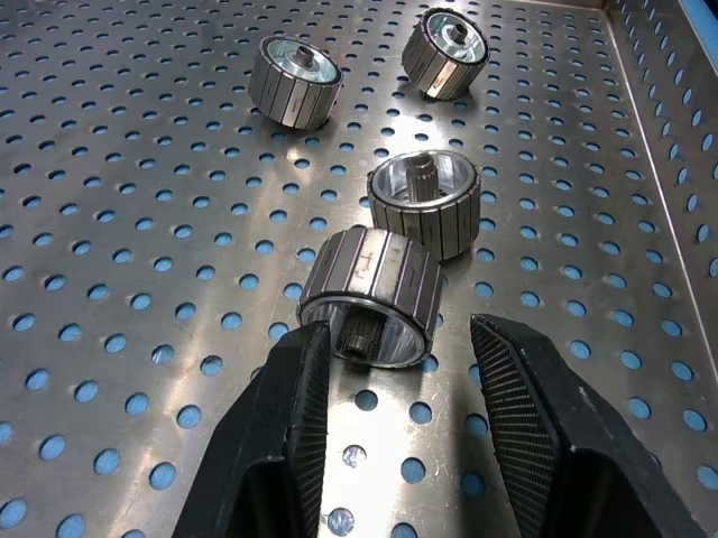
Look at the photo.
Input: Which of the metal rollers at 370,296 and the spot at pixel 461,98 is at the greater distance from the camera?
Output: That's the spot at pixel 461,98.
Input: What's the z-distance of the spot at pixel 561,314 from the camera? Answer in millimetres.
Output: Estimated at 141 mm.
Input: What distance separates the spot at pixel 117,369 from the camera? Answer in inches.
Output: The spot at pixel 117,369 sits about 4.7 in away.
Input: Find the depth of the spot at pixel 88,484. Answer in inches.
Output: I'd estimate 4.1 in.
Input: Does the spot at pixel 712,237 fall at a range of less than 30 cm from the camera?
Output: Yes.
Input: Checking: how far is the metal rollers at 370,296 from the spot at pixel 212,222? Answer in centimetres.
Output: approx 7.7 cm
